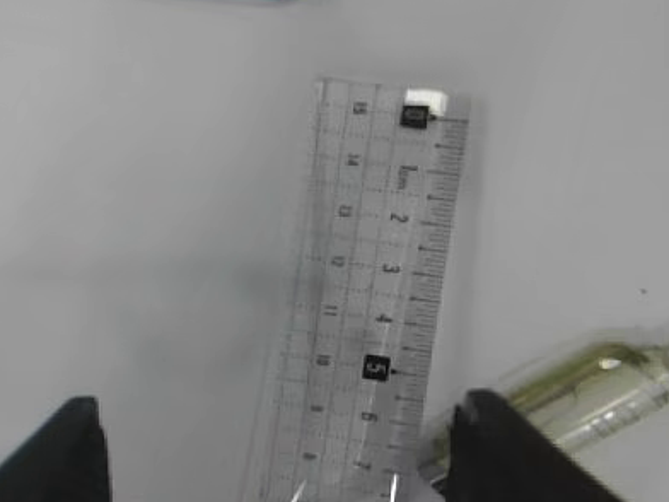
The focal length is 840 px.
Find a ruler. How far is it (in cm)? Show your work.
Location: (354, 356)
Endpoints: (274, 379), (423, 397)
Size in the image = sqrt((423 - 274)**2 + (397 - 379)**2) = 150 px
Physical size ~ 3.1 cm
Depth = focal length * physical size / size in the image = 840 * 3.1 / 150 = 17.4 cm
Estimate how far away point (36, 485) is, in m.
0.091
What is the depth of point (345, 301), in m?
0.170
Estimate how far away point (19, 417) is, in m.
0.181
